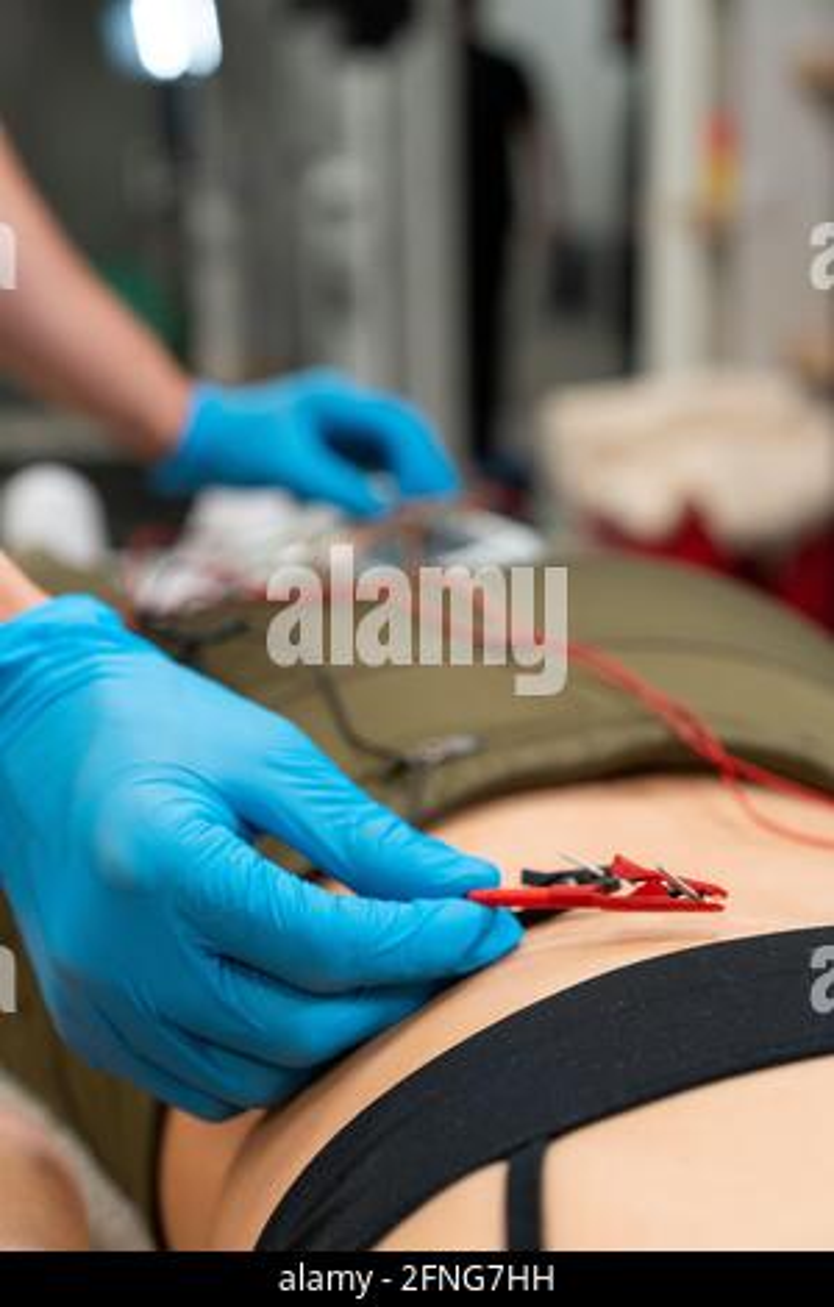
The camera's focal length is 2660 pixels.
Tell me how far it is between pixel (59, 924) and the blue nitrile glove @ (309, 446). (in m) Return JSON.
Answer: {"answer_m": 0.621}
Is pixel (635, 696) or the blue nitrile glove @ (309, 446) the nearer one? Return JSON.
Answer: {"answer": "pixel (635, 696)"}
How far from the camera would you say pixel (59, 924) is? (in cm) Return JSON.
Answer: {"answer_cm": 90.1}
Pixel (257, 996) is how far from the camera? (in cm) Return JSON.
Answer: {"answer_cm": 88.6}
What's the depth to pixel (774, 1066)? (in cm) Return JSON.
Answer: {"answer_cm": 82.4}
